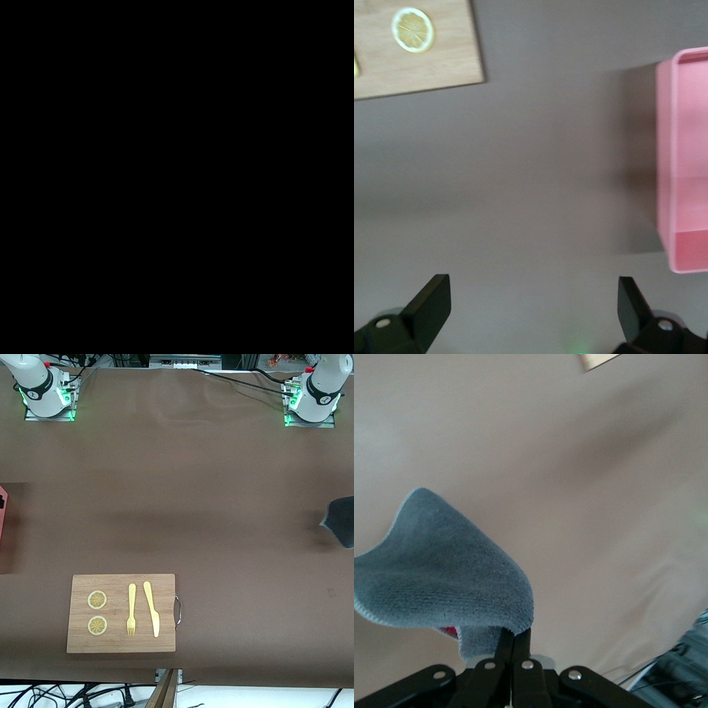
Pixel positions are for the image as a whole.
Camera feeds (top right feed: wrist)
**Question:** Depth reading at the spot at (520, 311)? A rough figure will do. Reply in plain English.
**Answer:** The distance between the lens and the spot at (520, 311) is 61 cm.

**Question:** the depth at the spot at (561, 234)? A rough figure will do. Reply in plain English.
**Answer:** Measured from the camera, the spot at (561, 234) is 54 cm away.

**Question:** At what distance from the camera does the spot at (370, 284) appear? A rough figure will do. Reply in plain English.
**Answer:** In this image, the depth of the spot at (370, 284) is roughly 63 cm.

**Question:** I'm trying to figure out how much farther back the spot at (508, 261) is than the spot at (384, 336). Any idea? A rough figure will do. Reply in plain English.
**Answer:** The extra depth of the spot at (508, 261) over the spot at (384, 336) is 47 cm.

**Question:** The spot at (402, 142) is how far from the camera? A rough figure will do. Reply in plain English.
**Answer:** The spot at (402, 142) appears at a camera distance of 51 cm.

